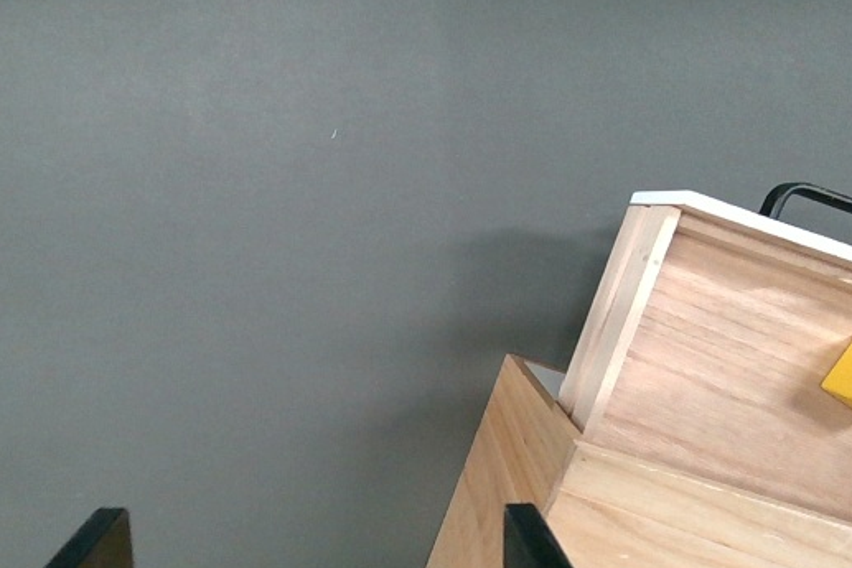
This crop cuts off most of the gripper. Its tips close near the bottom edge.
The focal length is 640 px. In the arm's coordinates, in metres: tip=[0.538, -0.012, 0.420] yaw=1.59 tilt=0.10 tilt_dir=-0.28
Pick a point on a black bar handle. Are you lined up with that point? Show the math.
Black bar handle: at (826, 196)
Spot straight below the gripper: (363, 290)
Gap right in the picture ≈ 0.316 m
Gap up in the picture ≈ 0.083 m
Picture right, in the arm's axes = (cos(yaw), sin(yaw)) = (cos(1.59), sin(1.59)) = (-0.019, 1.000)
Picture up, in the arm's axes = (-sin(yaw), cos(yaw)) = (-1.000, -0.019)
Move = gap right × picture right + gap up × picture up = 0.316 × (-0.019, 1.000) + 0.083 × (-1.000, -0.019) = (-0.089, 0.314) m
Target = tip + move = (0.538, -0.012) + (-0.089, 0.314) = (0.449, 0.302) m
Length of the move = √((-0.089)² + 0.314²) = 0.326 m
Lined up (within 0.02 m)? 0.326 ≥ 0.02, so no
